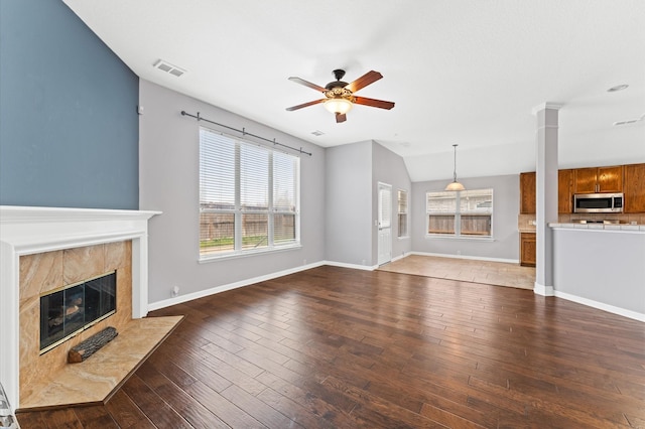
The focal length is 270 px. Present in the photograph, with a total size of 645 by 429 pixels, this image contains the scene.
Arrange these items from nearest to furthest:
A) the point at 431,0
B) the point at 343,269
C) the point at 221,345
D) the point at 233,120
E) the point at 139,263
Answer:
1. the point at 431,0
2. the point at 221,345
3. the point at 139,263
4. the point at 233,120
5. the point at 343,269

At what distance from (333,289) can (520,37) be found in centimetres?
401

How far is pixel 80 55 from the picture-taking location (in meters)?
2.49

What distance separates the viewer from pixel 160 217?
3.60 meters

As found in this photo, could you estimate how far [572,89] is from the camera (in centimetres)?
365

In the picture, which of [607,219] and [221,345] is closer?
[221,345]

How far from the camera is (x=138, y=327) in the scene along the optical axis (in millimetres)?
2938

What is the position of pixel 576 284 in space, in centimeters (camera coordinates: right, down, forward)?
(375, 103, 391)

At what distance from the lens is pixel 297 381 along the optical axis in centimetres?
205

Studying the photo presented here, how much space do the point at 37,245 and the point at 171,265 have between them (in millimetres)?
1831

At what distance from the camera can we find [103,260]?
9.03 feet

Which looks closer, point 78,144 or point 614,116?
point 78,144

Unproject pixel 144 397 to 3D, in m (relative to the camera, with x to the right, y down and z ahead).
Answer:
(-1.25, 1.28, 1.86)

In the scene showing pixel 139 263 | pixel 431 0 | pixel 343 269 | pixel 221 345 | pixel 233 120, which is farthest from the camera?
pixel 343 269

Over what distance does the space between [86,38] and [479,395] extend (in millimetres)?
4531

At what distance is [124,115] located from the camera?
10.3 ft

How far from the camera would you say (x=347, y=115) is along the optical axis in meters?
4.64

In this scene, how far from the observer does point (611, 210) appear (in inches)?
250

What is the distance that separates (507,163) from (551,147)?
2.99 metres

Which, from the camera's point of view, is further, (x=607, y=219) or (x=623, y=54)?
(x=607, y=219)

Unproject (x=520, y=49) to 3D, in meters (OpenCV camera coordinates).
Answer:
(2.09, -1.74, 2.80)

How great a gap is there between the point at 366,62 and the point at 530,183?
20.4ft

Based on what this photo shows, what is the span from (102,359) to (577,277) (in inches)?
232
